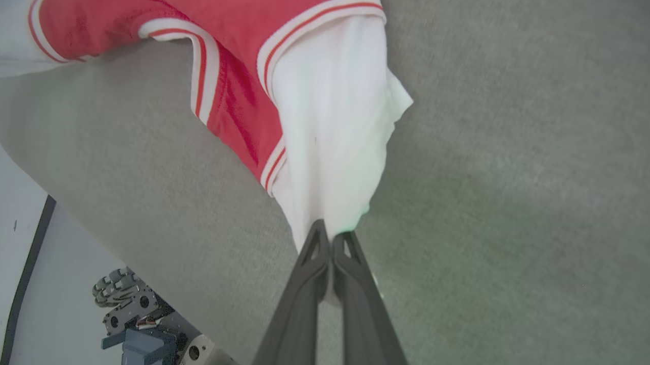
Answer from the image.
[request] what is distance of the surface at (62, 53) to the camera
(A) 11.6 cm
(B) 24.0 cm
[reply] (B) 24.0 cm
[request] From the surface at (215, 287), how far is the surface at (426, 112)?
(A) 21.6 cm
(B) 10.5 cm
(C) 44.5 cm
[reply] (A) 21.6 cm
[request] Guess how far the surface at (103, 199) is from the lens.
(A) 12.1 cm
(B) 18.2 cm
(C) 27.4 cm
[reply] (C) 27.4 cm
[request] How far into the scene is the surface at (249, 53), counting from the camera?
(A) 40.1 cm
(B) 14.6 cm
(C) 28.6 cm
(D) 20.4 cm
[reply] (B) 14.6 cm
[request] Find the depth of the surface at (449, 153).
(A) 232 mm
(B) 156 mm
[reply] (B) 156 mm
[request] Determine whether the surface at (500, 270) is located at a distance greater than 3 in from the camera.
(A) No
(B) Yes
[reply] (B) Yes
